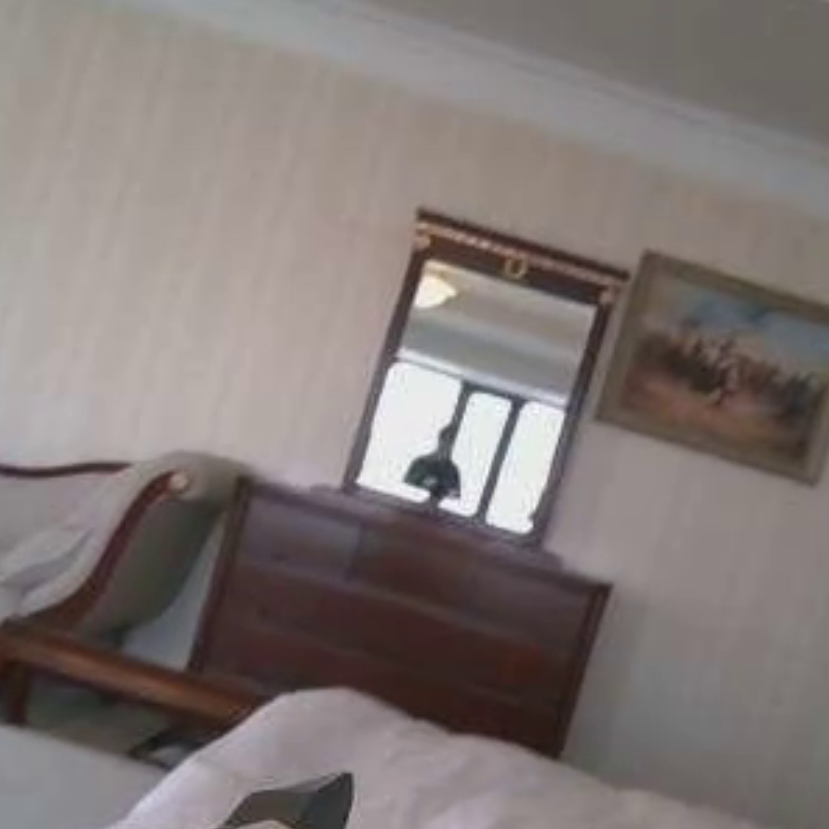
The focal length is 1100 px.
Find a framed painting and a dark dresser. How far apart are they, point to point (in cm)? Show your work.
Framed painting: at (729, 367), depth ≈ 374.2 cm
Dark dresser: at (459, 626), depth ≈ 326.8 cm
Difference in the image plane ≈ 122.1 cm
Depth difference = 374.2 - 326.8 = 47.4 cm
Distance = √(difference in the image plane² + depth difference²) = √(122.1² + 47.4²) = 131.0 cm
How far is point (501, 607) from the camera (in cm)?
327.3
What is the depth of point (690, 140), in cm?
372.6
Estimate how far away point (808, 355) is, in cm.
375.1
